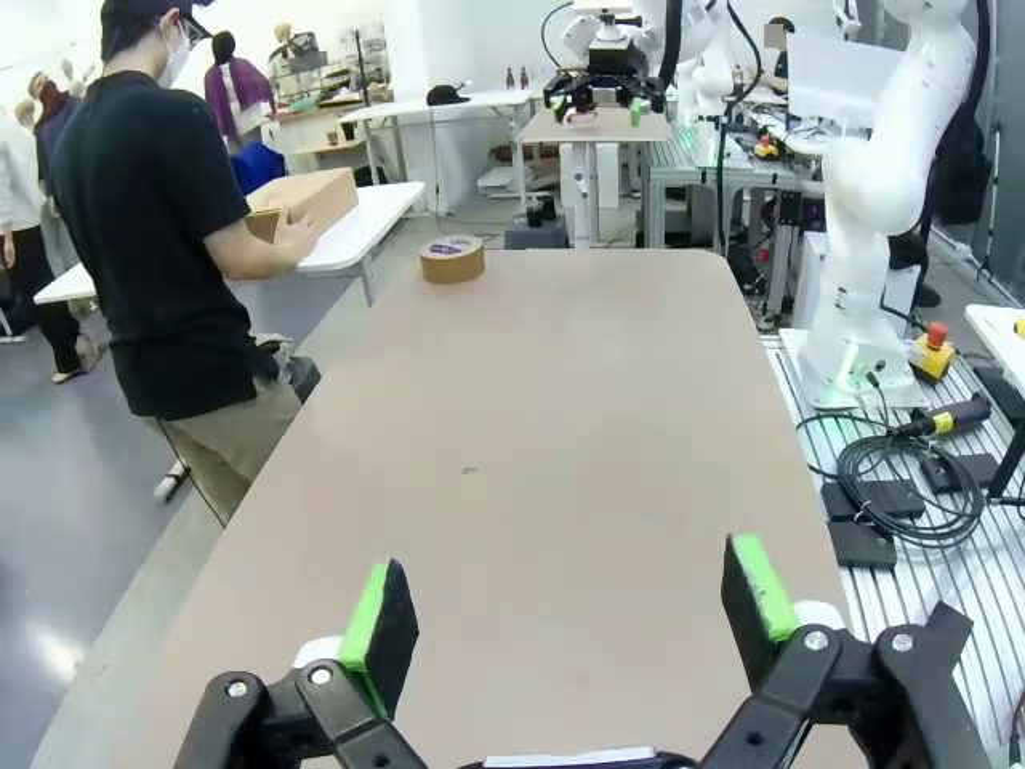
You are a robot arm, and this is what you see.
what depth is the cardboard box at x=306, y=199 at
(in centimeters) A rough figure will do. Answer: 123 cm
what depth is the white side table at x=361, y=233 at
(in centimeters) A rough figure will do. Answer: 129 cm
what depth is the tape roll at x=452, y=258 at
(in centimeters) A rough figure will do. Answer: 95 cm
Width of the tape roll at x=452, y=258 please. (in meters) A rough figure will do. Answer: 0.11 m
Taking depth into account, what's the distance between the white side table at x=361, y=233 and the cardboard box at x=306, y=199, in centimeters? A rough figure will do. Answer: 15 cm
